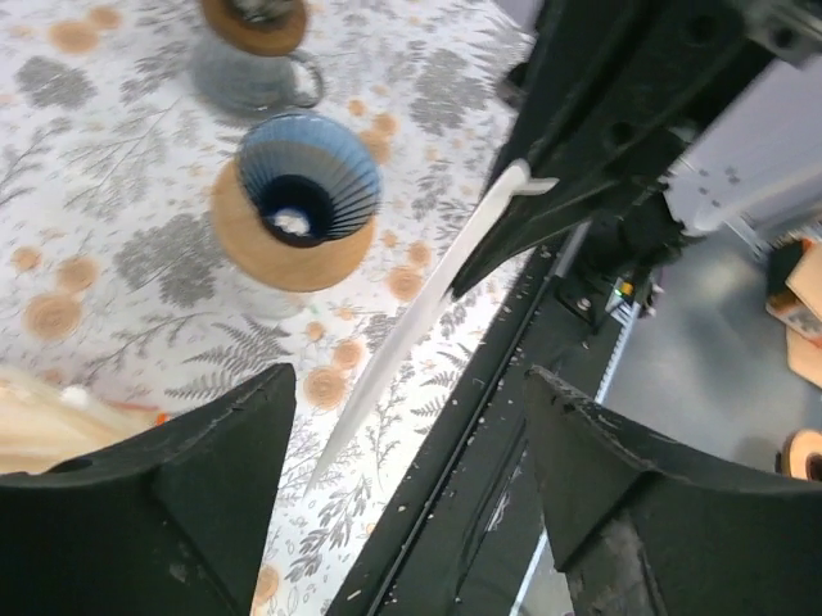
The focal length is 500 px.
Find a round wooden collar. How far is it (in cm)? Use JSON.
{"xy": [275, 39], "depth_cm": 45.8}
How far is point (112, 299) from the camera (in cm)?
43.7
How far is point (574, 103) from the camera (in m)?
0.156
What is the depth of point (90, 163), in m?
0.464
